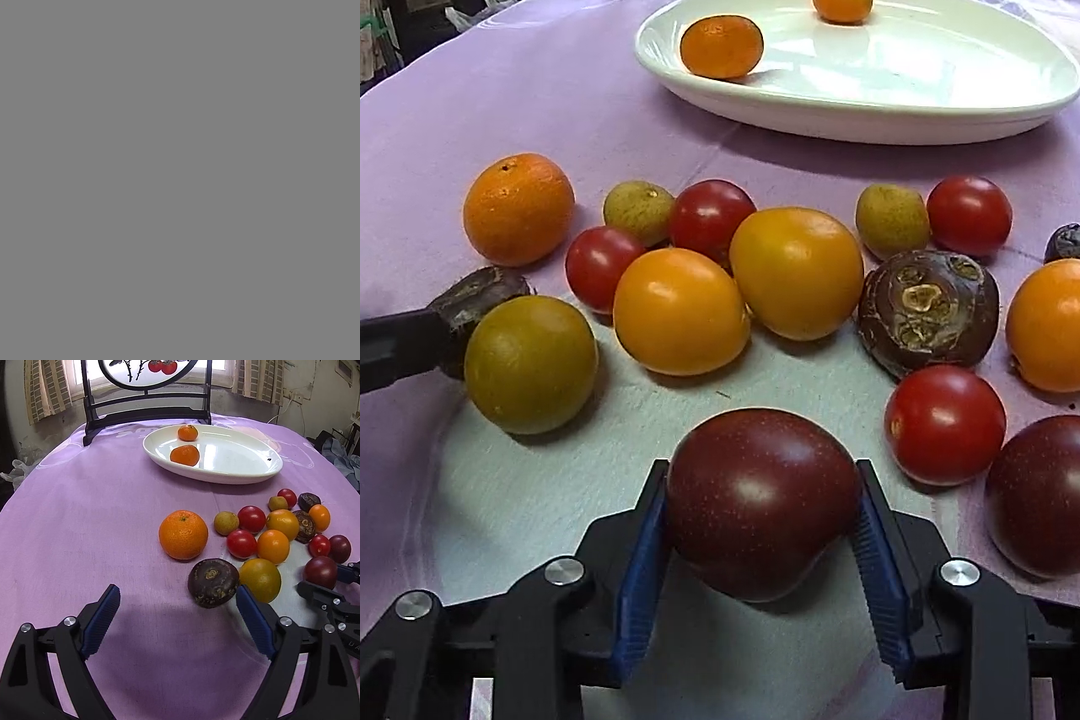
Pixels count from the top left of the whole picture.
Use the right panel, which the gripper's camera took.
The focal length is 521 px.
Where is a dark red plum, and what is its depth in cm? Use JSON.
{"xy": [761, 510], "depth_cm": 9.1}
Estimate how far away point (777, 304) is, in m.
0.140
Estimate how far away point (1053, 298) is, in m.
0.125
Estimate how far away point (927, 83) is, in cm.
25.3
